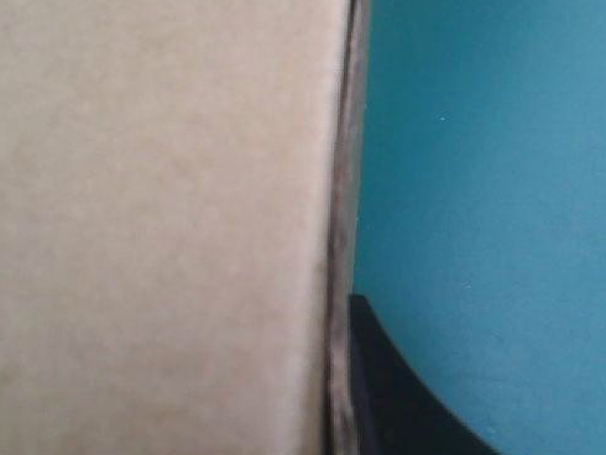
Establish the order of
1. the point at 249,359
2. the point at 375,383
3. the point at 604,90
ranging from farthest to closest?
the point at 604,90 → the point at 375,383 → the point at 249,359

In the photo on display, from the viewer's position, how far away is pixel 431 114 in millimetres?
268

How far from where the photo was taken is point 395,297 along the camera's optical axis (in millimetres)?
244

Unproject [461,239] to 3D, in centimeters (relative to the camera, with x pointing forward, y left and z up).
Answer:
(24.6, -6.4, -0.5)

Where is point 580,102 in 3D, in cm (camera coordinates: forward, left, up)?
(25.6, -11.8, 5.3)

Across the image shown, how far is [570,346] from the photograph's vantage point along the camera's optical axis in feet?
0.733

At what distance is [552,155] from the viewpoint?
25.0cm

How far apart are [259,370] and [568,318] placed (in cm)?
19.8

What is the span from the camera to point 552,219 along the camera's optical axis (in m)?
0.241

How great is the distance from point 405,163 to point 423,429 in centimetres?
19.5

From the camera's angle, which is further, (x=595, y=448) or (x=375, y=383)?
(x=595, y=448)

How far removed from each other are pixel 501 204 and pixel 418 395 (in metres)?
0.176

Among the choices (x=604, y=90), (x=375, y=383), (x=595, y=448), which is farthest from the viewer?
(x=604, y=90)

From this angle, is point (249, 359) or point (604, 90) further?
point (604, 90)

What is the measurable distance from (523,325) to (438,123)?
93mm

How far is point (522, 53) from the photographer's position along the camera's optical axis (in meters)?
0.269

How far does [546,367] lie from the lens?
8.77 inches

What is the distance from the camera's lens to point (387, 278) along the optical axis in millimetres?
247

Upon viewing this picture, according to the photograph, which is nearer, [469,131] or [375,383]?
[375,383]

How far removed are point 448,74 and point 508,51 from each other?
0.029 m

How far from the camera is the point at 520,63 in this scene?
0.268m

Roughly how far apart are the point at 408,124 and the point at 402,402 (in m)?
0.200

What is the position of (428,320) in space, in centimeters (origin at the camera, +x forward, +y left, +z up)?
(23.8, -4.8, -3.6)
